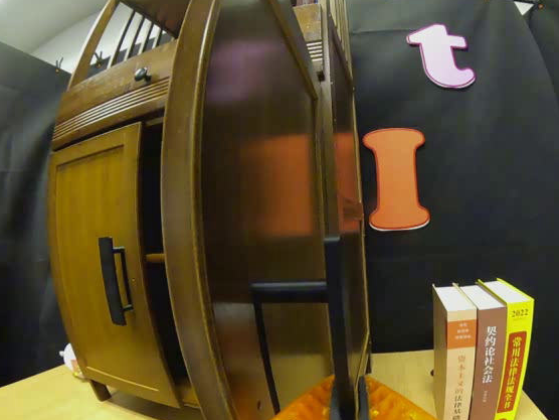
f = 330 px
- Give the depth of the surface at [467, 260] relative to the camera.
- 73.9 cm
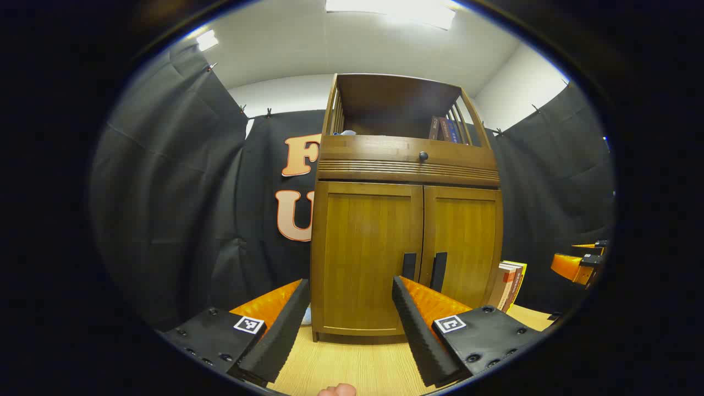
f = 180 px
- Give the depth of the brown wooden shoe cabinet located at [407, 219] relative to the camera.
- 42.5 cm
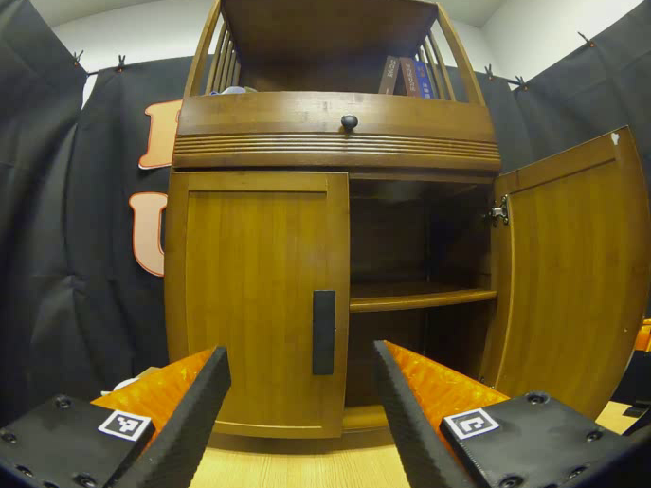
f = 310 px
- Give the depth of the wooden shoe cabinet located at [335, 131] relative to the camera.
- 45.7 cm
